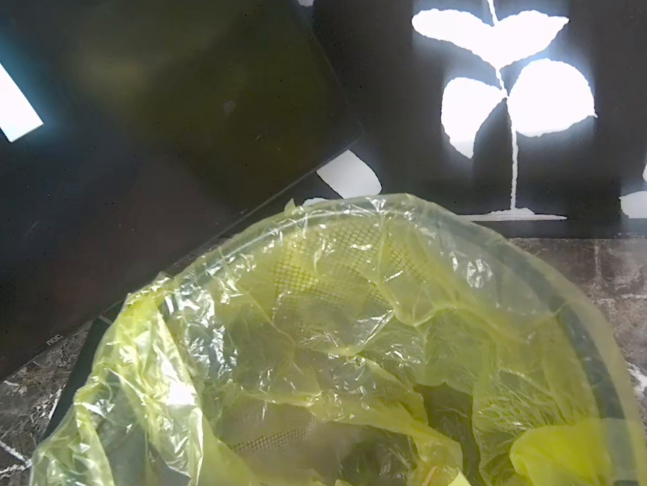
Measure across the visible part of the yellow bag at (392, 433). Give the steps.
Actual size ≈ 24.4 cm
Endpoints: (51, 435), (642, 432)
Apparent size = √((642 - 51)² + (435 - 432)²) = 591 px
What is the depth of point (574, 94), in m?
0.393
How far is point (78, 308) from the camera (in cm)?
35.9
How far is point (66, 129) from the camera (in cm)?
26.4
